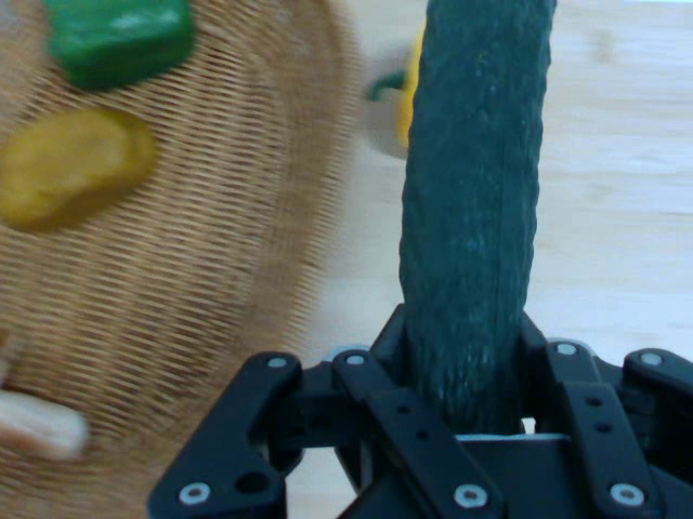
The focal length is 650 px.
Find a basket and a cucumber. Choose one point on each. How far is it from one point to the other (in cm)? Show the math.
Basket: at (162, 304), depth ~ 36.2 cm
Cucumber: at (470, 205), depth ~ 15.9 cm
Gap across the image ~ 13.7 cm
Depth gap = 36.2 - 15.9 = 20.3 cm
Distance = sqrt(gap across the image**2 + depth gap**2) = sqrt(13.7**2 + 20.3**2) = 24.5 cm
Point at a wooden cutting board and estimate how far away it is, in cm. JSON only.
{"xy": [616, 174], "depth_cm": 38.5}
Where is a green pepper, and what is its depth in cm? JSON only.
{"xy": [119, 37], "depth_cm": 35.7}
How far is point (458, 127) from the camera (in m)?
0.16
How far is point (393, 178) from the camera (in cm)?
38.8
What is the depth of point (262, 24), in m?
0.38
